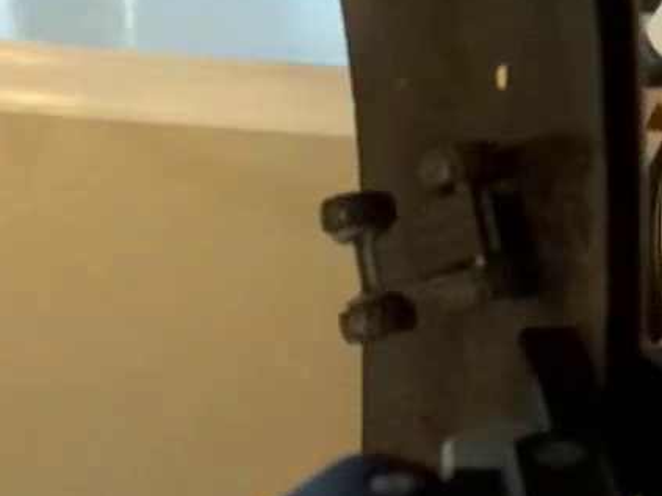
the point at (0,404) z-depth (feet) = 6
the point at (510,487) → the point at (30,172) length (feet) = 5
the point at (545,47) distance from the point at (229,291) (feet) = 5
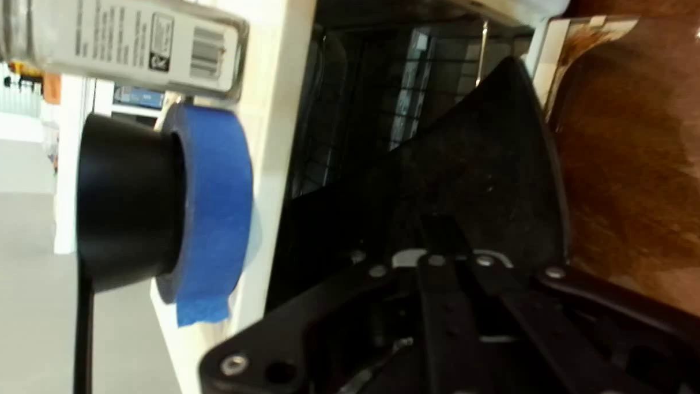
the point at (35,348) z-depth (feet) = 5
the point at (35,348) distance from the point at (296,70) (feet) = 6
